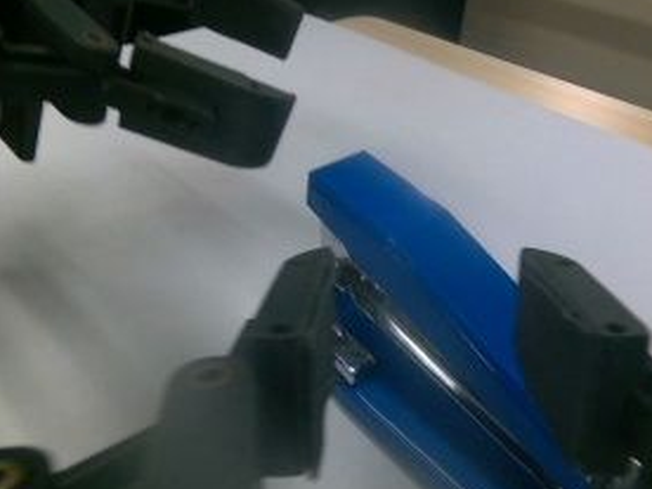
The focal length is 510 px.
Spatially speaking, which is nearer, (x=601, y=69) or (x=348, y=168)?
(x=348, y=168)

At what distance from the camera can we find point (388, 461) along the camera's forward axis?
0.478 feet

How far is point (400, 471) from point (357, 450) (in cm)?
1.4

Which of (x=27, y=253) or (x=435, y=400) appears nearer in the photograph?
(x=435, y=400)

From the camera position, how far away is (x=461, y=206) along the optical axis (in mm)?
241

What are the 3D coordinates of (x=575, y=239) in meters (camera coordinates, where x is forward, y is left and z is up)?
(0.217, -0.111, 0.002)

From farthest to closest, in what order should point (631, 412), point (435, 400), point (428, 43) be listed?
point (428, 43)
point (435, 400)
point (631, 412)

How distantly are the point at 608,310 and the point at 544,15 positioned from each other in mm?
1483

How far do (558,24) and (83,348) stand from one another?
4.719ft

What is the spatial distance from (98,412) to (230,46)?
33.5cm

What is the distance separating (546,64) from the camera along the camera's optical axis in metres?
1.36

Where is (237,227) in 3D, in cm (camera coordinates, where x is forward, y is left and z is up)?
(23.7, 3.9, 0.7)

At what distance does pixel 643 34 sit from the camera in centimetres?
114.5

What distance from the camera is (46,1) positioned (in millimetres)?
122

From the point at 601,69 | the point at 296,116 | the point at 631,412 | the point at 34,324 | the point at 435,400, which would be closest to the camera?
the point at 631,412

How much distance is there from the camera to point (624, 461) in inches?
2.79

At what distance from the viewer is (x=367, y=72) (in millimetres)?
375

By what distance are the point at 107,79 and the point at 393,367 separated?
106 millimetres

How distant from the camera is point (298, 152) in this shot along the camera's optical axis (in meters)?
0.29

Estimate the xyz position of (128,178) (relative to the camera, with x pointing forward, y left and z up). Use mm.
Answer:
(276, 100, 34)

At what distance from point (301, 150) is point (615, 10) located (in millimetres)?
1242

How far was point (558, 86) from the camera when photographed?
1.293 feet

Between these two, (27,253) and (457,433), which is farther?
(27,253)
